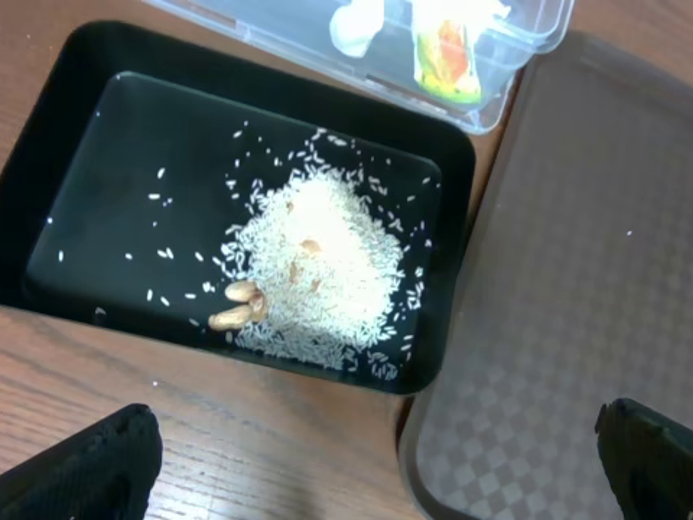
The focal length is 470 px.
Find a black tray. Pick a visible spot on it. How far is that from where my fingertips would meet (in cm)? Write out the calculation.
Where the fingertips would meet: at (371, 426), depth ~ 9.5 cm
Black tray: at (149, 100), depth ~ 32.6 cm
Ahead = object depth - fingertip depth = 32.6 - 9.5 = 23.1 cm
Right of the fingertips ~ -15.7 cm
Down from the fingertips ~ -14.6 cm
Straight-line distance = sqrt(ahead**2 + right**2 + down**2) = sqrt(23.1**2 + (-15.7)**2 + (-14.6)**2) = 31.5 cm
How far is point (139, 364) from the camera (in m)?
0.288
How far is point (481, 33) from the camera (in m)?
0.282
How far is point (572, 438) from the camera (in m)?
0.328
